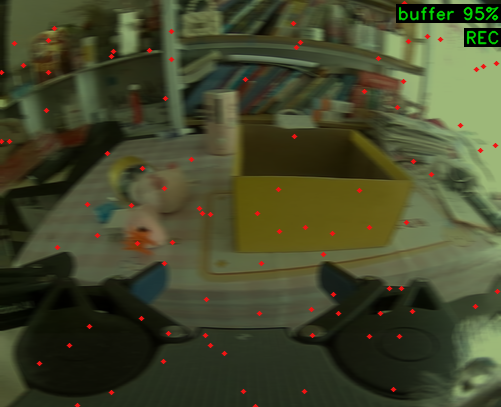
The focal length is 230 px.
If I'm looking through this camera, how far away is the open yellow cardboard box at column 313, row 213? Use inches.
10.9 inches
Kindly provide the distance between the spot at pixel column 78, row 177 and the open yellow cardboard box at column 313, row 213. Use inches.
23.2 inches
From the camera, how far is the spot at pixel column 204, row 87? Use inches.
29.1 inches
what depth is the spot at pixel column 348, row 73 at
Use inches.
29.9 inches
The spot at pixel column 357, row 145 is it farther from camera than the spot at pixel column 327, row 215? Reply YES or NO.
YES
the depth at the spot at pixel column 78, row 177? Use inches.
20.4 inches
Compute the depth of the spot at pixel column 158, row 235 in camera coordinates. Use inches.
12.3 inches
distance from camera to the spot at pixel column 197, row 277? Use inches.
11.2 inches
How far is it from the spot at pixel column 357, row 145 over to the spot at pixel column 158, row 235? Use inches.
15.2 inches
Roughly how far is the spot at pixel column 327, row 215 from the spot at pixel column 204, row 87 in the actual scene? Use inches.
26.6 inches
